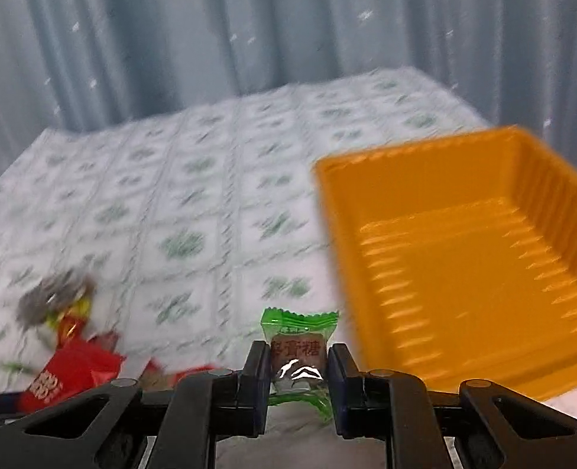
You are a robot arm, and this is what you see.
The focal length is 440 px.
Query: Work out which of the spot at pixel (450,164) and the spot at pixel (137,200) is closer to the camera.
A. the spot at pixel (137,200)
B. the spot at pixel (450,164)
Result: B
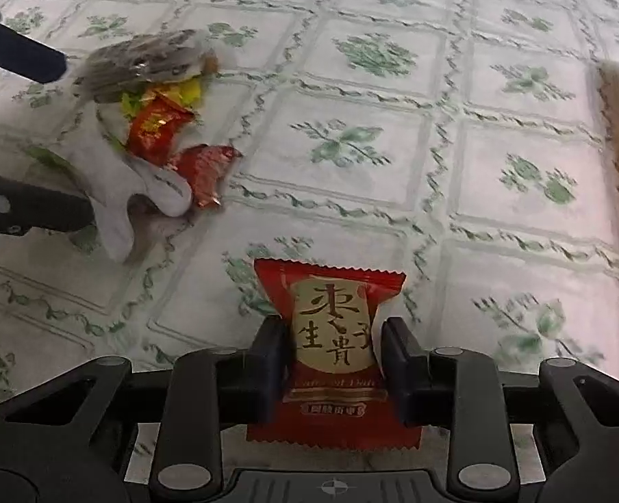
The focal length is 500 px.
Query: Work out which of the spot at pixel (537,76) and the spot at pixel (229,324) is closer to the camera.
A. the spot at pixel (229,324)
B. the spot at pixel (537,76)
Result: A
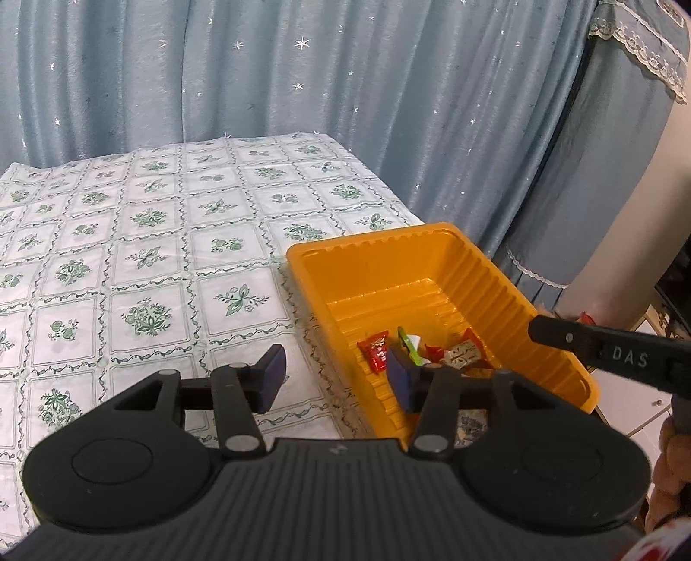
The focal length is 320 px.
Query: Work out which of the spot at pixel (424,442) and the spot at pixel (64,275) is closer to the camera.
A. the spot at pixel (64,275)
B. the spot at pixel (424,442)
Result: B
